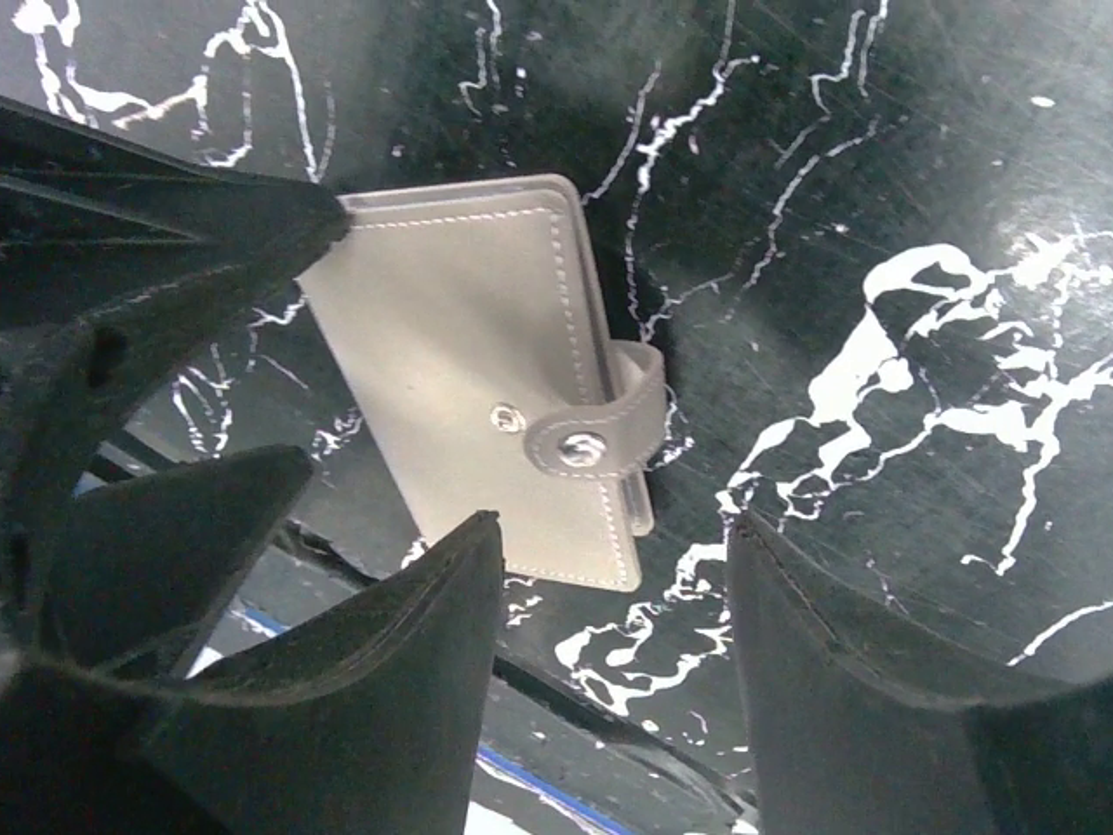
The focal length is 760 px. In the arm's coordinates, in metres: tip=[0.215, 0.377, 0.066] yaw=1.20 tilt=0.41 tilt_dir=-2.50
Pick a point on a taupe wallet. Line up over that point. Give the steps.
Taupe wallet: pixel (510, 404)
Where the gripper would land: (654, 439)
Gap right in the image: about -0.037 m
Gap up in the image: about -0.001 m
Image right, in the arm's axes = (cos(yaw), sin(yaw)) = (cos(1.20), sin(1.20)) = (0.362, 0.932)
Image up, in the arm's axes = (-sin(yaw), cos(yaw)) = (-0.932, 0.362)
Move = gap right * image right + gap up * image up = -0.037 * (0.362, 0.932) + (-0.001) * (-0.932, 0.362) = (-0.012, -0.035) m
New position = tip + move = (0.215, 0.377) + (-0.012, -0.035) = (0.203, 0.342) m
Length of the move = sqrt((-0.012)^2 + (-0.035)^2) = 0.037 m
Lined up before the move (within 0.02 m)? 0.037 >= 0.02, so no
